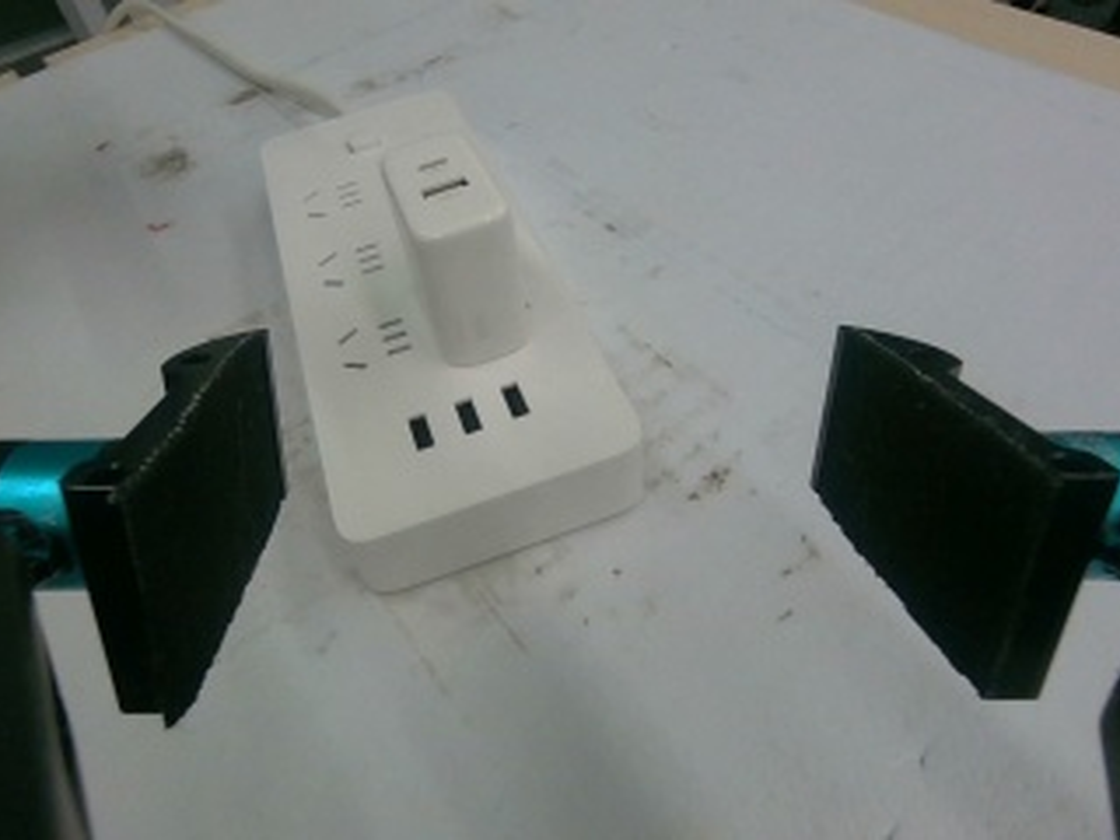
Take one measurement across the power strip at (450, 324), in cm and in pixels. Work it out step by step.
Physical size: about 8.5 cm
Edge pixels: (306, 375), (563, 285)
Apparent size = sqrt((563 - 306)^2 + (375 - 285)^2) = 272 px
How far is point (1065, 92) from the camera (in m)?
0.316
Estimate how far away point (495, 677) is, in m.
0.195
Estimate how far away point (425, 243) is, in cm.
20.0
